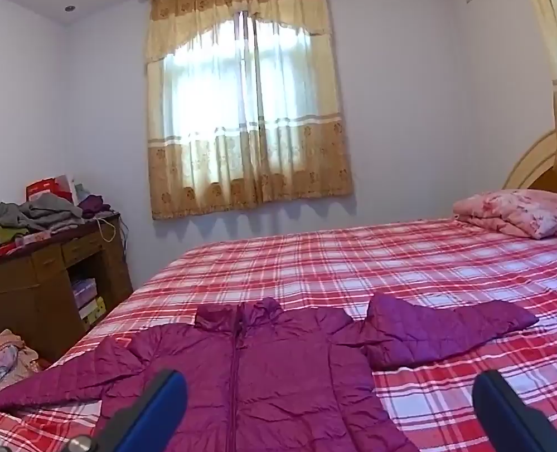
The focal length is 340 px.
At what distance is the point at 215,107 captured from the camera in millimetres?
2419

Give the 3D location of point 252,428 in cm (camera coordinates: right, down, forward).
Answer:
(-3.4, 21.8, 33.2)

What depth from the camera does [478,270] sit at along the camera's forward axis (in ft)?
2.915

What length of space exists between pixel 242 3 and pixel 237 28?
237 millimetres

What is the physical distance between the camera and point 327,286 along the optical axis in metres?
0.925

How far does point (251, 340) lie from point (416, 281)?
51.2cm

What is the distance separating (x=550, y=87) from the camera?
1360 mm

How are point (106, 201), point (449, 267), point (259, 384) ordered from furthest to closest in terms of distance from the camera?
1. point (106, 201)
2. point (449, 267)
3. point (259, 384)

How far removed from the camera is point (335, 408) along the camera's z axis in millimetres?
357

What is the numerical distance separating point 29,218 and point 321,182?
2000 mm

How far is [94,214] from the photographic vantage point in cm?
230.2

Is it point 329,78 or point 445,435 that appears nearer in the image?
point 445,435

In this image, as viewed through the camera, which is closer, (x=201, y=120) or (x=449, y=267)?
(x=449, y=267)

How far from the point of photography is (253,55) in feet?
7.682

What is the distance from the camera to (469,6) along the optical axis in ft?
6.440

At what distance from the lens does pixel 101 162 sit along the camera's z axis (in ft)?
8.336

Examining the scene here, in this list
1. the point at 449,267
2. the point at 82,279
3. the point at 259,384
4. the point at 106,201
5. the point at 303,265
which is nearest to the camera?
the point at 259,384

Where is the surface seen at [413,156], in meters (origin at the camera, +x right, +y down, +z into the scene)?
(0.999, -0.549, 2.457)

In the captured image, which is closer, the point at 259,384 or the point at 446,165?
the point at 259,384

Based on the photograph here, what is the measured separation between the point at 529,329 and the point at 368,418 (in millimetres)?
384

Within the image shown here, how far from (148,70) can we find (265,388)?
265.2 cm

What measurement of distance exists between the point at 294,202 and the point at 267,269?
1.422 m

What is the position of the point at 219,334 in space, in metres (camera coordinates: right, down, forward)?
(-0.115, 0.200, 0.627)
